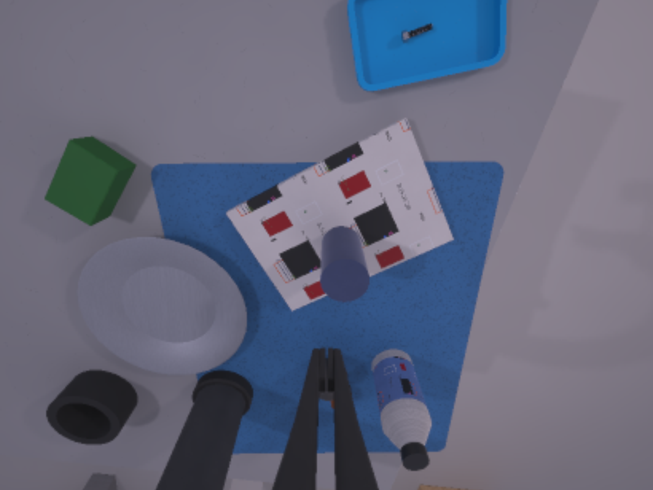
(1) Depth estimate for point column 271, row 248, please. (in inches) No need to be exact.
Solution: about 15 inches
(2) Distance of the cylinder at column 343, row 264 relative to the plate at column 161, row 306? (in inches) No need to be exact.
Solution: about 11 inches
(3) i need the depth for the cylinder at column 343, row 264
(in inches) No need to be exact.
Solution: about 12 inches
